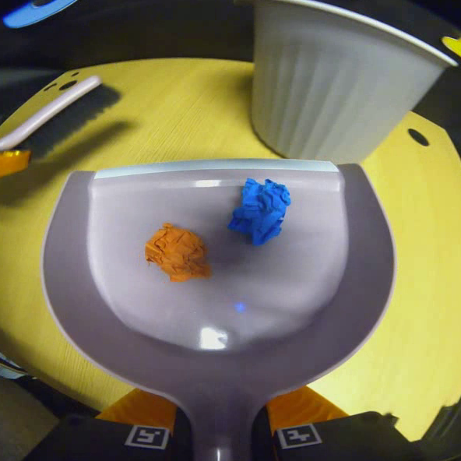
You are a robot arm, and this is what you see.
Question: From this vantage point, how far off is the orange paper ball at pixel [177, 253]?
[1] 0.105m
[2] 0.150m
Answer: 2

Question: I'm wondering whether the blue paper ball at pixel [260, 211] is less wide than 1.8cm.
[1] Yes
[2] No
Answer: 2

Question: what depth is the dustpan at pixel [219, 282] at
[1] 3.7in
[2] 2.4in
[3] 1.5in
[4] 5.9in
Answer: 4

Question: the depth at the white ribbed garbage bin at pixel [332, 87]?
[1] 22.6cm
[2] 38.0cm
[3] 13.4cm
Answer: 3

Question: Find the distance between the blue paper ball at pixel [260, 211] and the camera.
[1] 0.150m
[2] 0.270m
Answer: 1

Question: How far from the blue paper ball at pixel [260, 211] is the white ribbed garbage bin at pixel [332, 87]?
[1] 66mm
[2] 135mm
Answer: 2

